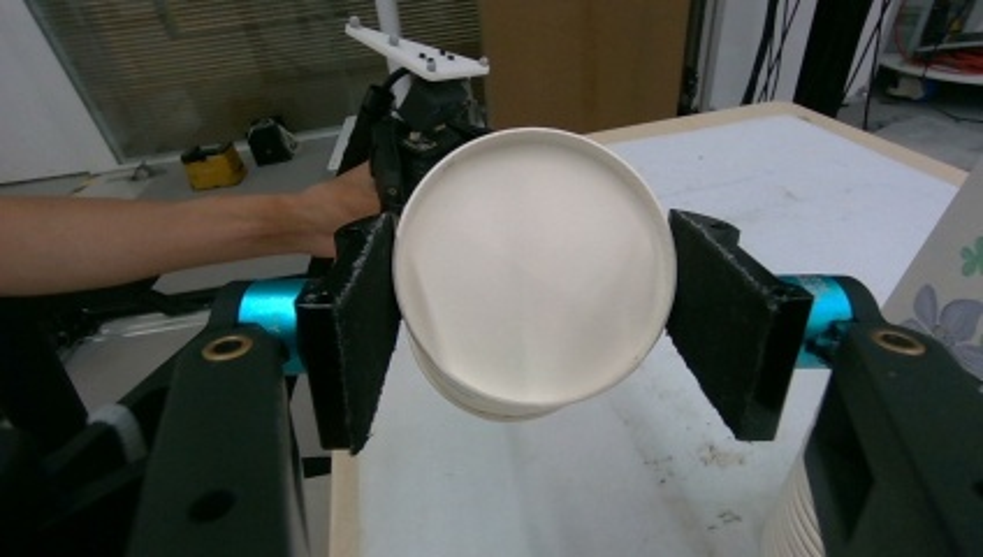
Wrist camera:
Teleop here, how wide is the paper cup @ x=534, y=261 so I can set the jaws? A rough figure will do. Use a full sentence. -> The paper cup @ x=534, y=261 measures 0.06 m across.
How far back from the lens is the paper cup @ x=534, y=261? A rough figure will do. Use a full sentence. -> Seen from the camera, the paper cup @ x=534, y=261 lies at a depth of 0.10 m.
